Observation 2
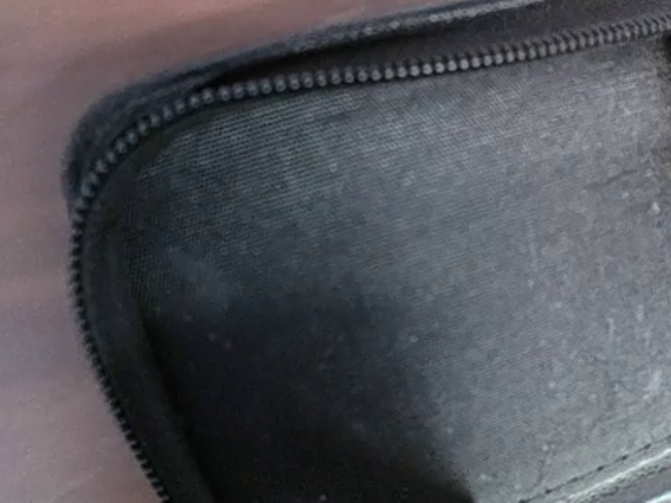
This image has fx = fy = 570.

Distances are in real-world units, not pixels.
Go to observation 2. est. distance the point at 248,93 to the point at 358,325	41 millimetres
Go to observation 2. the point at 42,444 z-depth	91 millimetres
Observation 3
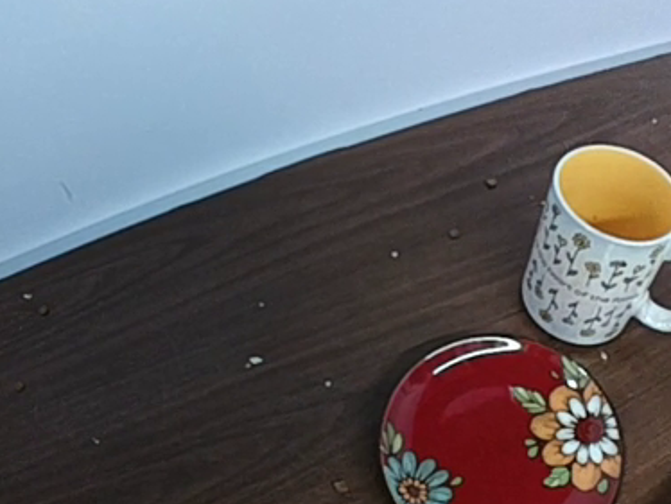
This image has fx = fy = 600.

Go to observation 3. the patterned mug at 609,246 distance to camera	326 millimetres
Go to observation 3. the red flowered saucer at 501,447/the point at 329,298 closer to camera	The red flowered saucer at 501,447
